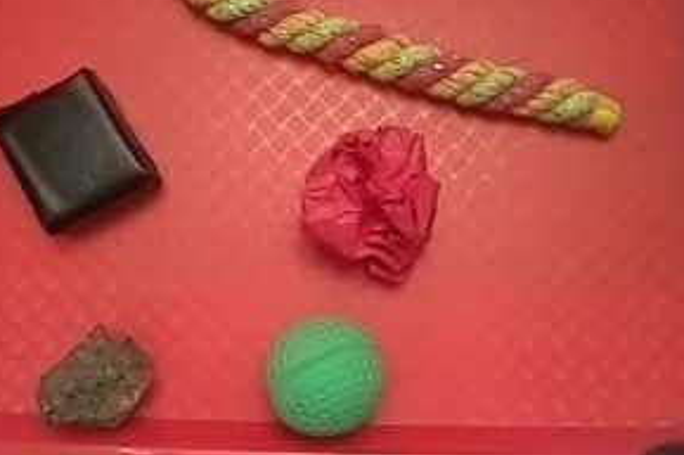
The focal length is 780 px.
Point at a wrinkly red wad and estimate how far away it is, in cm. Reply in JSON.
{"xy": [375, 202], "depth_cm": 26.8}
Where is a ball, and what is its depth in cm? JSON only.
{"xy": [325, 377], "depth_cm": 26.6}
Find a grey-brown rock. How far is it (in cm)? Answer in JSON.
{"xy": [93, 377], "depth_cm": 27.5}
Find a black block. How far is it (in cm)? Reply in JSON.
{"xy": [74, 148], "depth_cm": 27.4}
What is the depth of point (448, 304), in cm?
29.2
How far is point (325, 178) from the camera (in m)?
0.28
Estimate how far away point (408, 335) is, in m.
0.29
